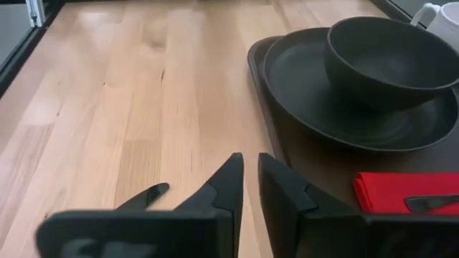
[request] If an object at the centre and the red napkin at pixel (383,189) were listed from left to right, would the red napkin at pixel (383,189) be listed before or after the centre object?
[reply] after
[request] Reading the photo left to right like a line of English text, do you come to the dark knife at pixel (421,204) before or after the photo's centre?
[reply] after
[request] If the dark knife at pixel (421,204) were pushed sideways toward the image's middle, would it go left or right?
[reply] left
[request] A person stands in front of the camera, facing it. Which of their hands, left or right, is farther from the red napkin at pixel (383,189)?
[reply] right
